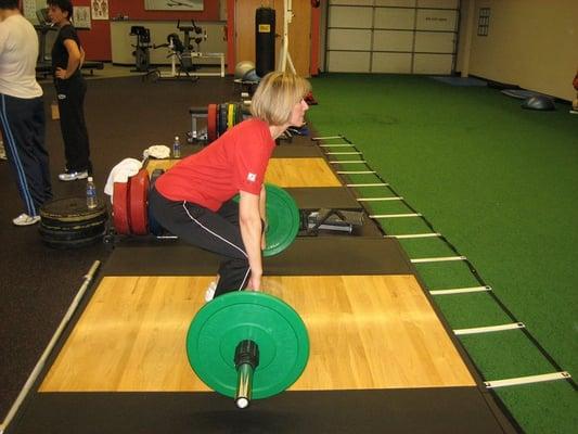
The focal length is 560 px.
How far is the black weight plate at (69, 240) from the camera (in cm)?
315.8
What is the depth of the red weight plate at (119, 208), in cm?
299.6
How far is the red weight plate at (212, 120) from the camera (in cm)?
511.7
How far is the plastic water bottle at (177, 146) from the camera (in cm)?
480.9
